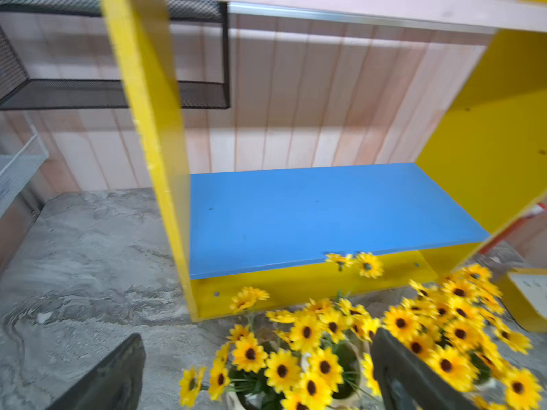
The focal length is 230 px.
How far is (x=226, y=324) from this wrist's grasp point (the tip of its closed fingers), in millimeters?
326

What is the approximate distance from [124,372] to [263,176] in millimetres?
369

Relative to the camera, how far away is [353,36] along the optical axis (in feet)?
1.616

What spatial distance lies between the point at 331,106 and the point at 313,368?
0.525 meters

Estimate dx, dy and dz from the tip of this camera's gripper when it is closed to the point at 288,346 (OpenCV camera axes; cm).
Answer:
(2.3, 9.8, 16.6)

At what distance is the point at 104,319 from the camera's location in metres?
0.358

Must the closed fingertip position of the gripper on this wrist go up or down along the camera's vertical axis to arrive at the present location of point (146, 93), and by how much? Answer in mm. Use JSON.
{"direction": "up", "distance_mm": 118}

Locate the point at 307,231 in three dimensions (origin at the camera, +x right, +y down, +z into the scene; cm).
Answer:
(5.1, 3.9, 35.4)

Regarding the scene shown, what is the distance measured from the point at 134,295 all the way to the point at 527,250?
36.85 inches

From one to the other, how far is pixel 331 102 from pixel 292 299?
1.427 feet

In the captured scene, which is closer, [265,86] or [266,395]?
[266,395]

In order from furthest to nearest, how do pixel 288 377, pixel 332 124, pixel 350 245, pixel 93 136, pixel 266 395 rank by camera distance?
pixel 332 124 > pixel 93 136 > pixel 350 245 > pixel 266 395 > pixel 288 377

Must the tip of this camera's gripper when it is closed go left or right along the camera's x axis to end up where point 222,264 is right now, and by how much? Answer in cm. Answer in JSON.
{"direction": "left", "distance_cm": 6.1}

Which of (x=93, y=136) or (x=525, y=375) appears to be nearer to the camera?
(x=525, y=375)

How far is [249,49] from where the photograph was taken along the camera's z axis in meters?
0.456

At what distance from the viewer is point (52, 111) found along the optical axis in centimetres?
42.6

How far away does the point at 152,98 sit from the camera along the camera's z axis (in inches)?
6.06

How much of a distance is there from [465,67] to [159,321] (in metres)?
0.859

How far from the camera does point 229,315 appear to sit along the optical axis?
1.273 ft

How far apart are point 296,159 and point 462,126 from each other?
0.348 meters

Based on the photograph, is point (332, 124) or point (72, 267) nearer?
point (72, 267)

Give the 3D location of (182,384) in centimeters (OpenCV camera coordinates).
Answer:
(-10.1, 18.6, 24.4)

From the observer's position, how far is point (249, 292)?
286 mm

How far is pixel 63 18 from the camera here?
353 mm

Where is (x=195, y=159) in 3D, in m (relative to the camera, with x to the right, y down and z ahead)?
(-0.200, -0.108, 0.570)

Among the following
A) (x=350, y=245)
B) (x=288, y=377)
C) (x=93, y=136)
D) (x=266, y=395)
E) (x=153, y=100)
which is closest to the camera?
(x=153, y=100)

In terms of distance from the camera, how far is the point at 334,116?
0.598 metres
